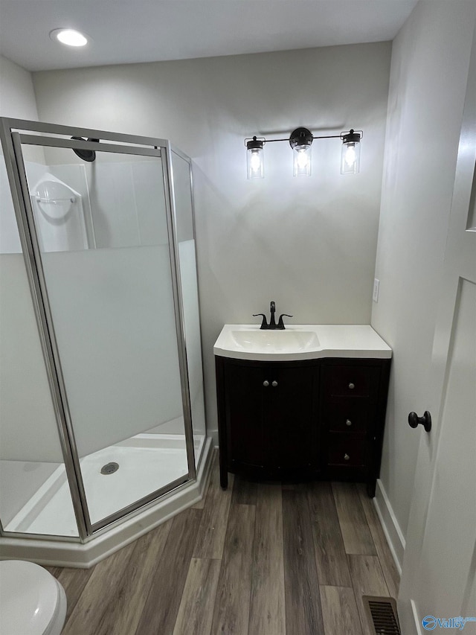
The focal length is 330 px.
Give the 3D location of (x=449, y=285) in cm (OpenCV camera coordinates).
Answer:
(63, -9, 97)

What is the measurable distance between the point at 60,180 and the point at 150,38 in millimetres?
855

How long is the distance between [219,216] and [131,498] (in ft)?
5.69

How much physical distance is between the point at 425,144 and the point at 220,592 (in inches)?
83.8

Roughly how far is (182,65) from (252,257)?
1.15 metres

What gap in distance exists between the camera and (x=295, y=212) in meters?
2.00

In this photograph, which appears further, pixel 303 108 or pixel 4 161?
pixel 303 108

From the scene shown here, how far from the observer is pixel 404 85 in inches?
61.2

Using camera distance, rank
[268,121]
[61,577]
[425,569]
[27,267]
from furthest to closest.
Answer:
1. [268,121]
2. [61,577]
3. [27,267]
4. [425,569]

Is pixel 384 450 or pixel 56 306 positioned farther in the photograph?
pixel 384 450

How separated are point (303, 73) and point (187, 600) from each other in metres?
2.69

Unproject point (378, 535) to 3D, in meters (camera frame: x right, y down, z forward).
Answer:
(0.74, 1.14, 1.72)

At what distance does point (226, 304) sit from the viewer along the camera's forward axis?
2.19 meters

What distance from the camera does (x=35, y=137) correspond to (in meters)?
1.24

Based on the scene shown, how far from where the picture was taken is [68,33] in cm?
157

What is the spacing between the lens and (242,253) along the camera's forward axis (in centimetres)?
209

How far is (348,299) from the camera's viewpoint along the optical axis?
210cm

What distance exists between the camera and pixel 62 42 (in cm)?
165

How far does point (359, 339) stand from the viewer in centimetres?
187

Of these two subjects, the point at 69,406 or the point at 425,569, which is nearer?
the point at 425,569

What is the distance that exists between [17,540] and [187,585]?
90cm

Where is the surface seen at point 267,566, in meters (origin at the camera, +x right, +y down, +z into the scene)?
(0.14, 1.20, 1.59)

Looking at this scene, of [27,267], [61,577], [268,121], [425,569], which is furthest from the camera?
[268,121]
